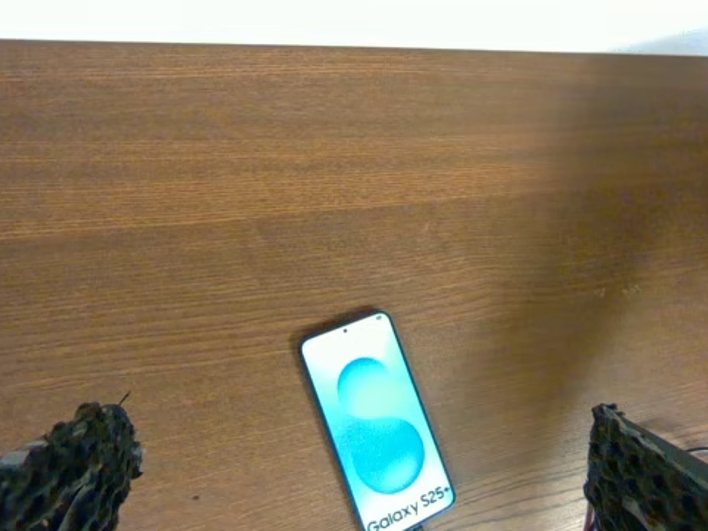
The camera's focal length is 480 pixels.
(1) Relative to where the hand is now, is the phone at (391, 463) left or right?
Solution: Right
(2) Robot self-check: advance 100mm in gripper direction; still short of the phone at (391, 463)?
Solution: Yes
